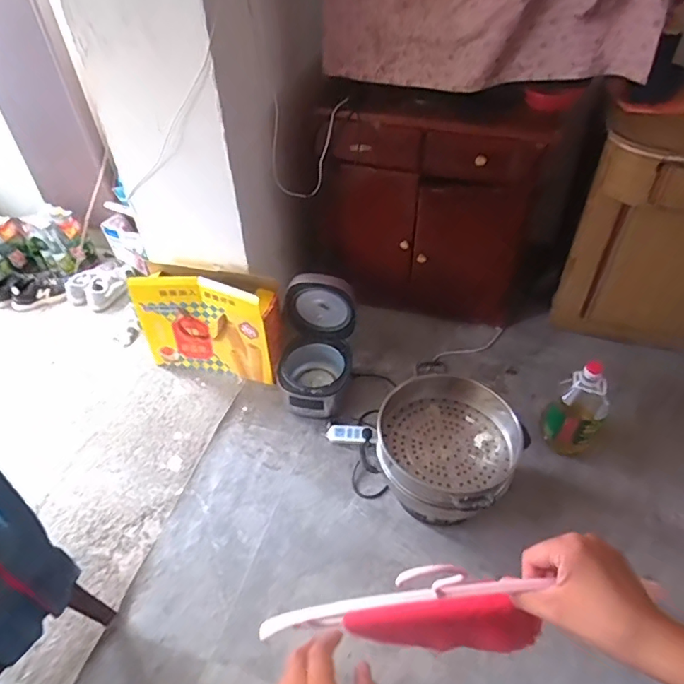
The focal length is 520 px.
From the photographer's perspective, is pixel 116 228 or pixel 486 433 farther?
pixel 116 228

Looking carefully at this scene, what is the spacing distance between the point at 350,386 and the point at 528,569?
1.421m

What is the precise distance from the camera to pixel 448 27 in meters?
1.446

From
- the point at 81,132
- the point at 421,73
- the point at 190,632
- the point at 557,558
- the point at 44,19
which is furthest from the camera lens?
the point at 81,132

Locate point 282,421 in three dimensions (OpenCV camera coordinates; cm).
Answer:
(-19.9, 26.8, 173.6)

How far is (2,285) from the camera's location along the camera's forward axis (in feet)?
6.760

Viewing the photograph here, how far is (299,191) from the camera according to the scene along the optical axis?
5.704ft

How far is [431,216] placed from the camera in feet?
5.755

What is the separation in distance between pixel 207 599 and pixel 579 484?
1118 mm

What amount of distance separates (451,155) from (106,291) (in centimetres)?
143.4

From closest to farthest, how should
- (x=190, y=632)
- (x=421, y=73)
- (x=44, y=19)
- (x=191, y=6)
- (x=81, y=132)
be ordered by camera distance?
(x=191, y=6) → (x=190, y=632) → (x=421, y=73) → (x=44, y=19) → (x=81, y=132)

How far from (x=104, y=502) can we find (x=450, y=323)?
1351 mm

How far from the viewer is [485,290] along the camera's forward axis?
6.445 feet

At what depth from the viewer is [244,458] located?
162.5 centimetres

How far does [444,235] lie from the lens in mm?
1813

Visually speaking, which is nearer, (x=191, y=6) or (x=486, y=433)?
(x=191, y=6)

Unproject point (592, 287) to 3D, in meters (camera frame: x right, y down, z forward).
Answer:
(0.898, -0.196, 1.849)

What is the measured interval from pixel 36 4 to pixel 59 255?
89.1 cm

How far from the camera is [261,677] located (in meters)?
1.215

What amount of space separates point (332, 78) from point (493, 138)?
20.81 inches

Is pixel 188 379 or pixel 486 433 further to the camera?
pixel 188 379

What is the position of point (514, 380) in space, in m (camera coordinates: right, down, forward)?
(0.616, 0.138, 1.847)

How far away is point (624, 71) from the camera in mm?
1469
